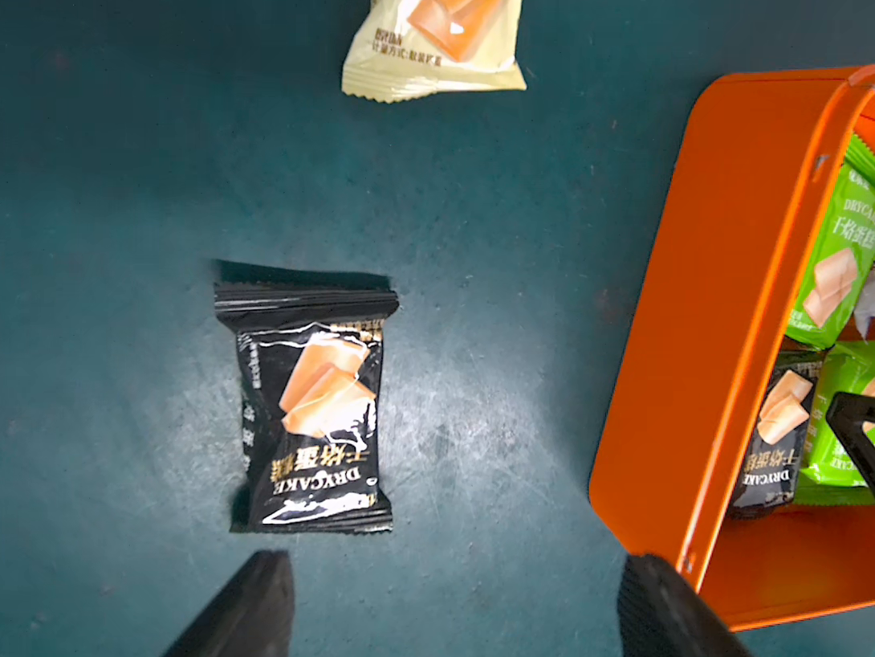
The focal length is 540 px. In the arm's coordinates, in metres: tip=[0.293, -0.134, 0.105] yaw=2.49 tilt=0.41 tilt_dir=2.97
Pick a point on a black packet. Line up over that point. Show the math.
Black packet: at (309, 331)
Spot straight below the gripper: (368, 388)
Gap right in the image ≈ -0.017 m
Gap up in the image ≈ 0.020 m
Image right, in the arm's axes = (cos(yaw), sin(yaw)) = (cos(2.49), sin(2.49)) = (-0.795, 0.606)
Image up, in the arm's axes = (-sin(yaw), cos(yaw)) = (-0.606, -0.795)
Move = gap right * image right + gap up * image up = -0.017 * (-0.795, 0.606) + 0.020 * (-0.606, -0.795) = (0.001, -0.026) m
Target = tip + move = (0.293, -0.134) + (0.001, -0.026) = (0.294, -0.160) m
Distance to move = sqrt(0.001^2 + (-0.026)^2) = 0.026 m
Already lined up (within 0.02 m)? 0.026 >= 0.02, so no
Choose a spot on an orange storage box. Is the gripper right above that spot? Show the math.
Orange storage box: at (807, 562)
Spot straight below the gripper: (368, 388)
Gap right in the image ≈ 0.185 m
Gap up in the image ≈ -0.101 m
Image right, in the arm's axes = (cos(yaw), sin(yaw)) = (cos(2.49), sin(2.49)) = (-0.795, 0.606)
Image up, in the arm's axes = (-sin(yaw), cos(yaw)) = (-0.606, -0.795)
Move = gap right * image right + gap up * image up = 0.185 * (-0.795, 0.606) + (-0.101) * (-0.606, -0.795) = (-0.086, 0.192) m
Target = tip + move = (0.293, -0.134) + (-0.086, 0.192) = (0.207, 0.058) m
Distance to move = sqrt((-0.086)^2 + 0.192^2) = 0.210 m
Lined up (within 0.02 m)? 0.210 >= 0.02, so no
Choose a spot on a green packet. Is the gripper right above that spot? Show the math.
Green packet: at (849, 238)
Spot straight below the gripper: (368, 388)
Gap right in the image ≈ 0.200 m
Gap up in the image ≈ 0.030 m
Image right, in the arm's axes = (cos(yaw), sin(yaw)) = (cos(2.49), sin(2.49)) = (-0.795, 0.606)
Image up, in the arm's axes = (-sin(yaw), cos(yaw)) = (-0.606, -0.795)
Move = gap right * image right + gap up * image up = 0.200 * (-0.795, 0.606) + 0.030 * (-0.606, -0.795) = (-0.177, 0.097) m
Target = tip + move = (0.293, -0.134) + (-0.177, 0.097) = (0.116, -0.037) m
Distance to move = sqrt((-0.177)^2 + 0.097^2) = 0.202 m
Lined up (within 0.02 m)? 0.202 >= 0.02, so no
